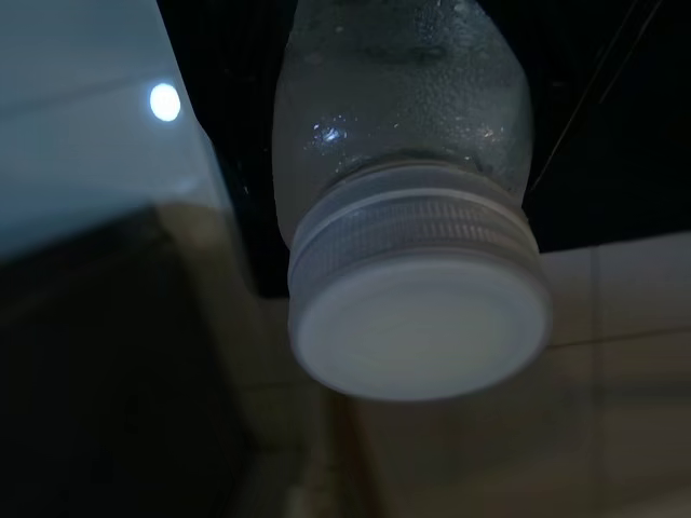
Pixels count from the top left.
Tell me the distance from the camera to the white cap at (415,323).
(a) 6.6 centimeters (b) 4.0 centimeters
(a) 6.6 centimeters
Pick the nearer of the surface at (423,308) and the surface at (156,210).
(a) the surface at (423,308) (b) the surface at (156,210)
(a) the surface at (423,308)
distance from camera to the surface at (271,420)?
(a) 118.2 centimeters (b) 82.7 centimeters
(b) 82.7 centimeters
